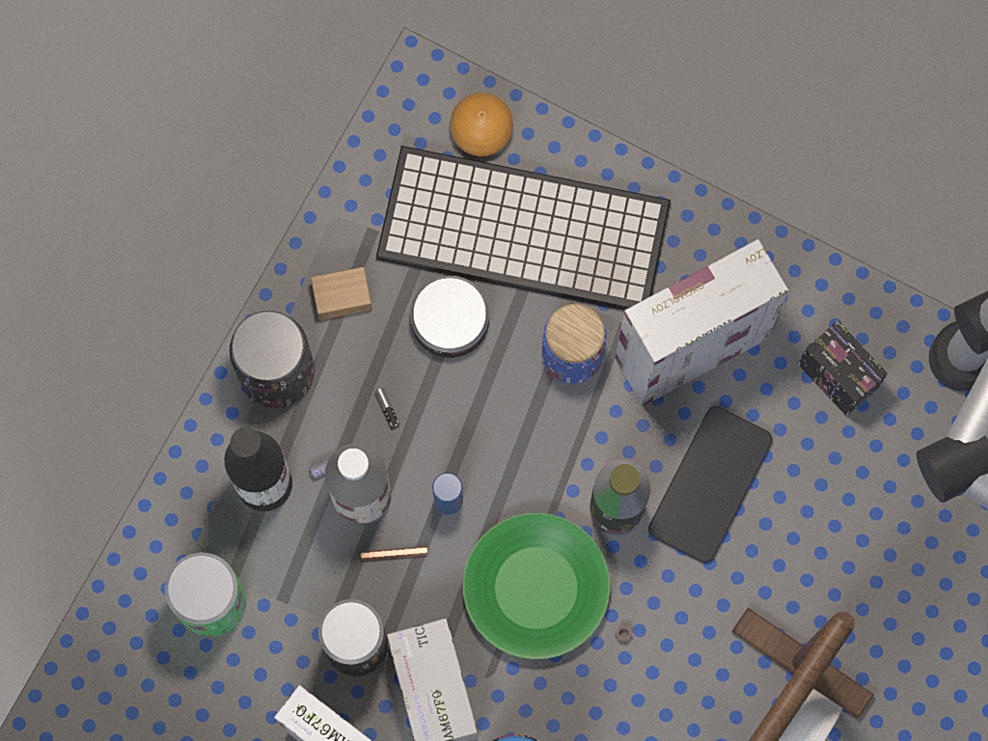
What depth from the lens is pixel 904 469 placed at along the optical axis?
9.365 feet

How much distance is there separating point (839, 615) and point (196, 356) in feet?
5.165

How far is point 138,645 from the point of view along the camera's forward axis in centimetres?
281.2

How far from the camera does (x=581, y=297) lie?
2882 mm

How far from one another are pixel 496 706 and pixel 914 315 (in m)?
0.621

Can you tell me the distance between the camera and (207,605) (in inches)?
106.71

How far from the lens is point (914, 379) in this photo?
2876mm

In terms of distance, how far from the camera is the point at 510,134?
2898mm

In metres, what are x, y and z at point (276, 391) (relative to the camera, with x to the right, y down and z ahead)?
(-0.227, 0.022, 2.782)

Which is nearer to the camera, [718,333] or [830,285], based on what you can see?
[718,333]

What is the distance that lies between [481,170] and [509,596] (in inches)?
18.41

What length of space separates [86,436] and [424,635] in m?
1.210

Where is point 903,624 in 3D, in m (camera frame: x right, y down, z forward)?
(0.433, 0.269, 2.818)

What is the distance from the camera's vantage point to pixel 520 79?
3.940m

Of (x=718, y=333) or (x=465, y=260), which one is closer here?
(x=718, y=333)

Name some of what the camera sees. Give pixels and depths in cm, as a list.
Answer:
- box (432, 683): 272.8 cm
- keyboard (522, 229): 289.5 cm

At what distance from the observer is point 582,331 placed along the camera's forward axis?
278.0cm

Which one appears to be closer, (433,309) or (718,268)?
(718,268)
